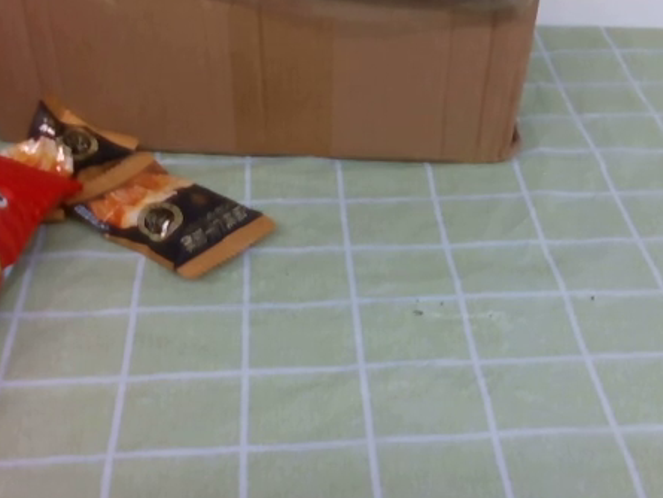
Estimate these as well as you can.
Estimate how far from the lens point (49, 440) is. (Unit: centimetres)
Answer: 34.4 cm
Quick one: depth of point (411, 145) in centimetres?
Answer: 48.9 cm
What depth does the camera see point (377, 382) at in centimetres?
Answer: 36.7 cm
From the camera, how far is point (446, 388) in centimetres?
Answer: 36.4 cm
Point (508, 133) — depth in centimetres?
Answer: 48.2 cm
please estimate depth for point (200, 184)
(Unit: centimetres)
Answer: 48.0 cm
What's the depth of point (627, 316) in this frame in centimetres?
Answer: 39.9 cm
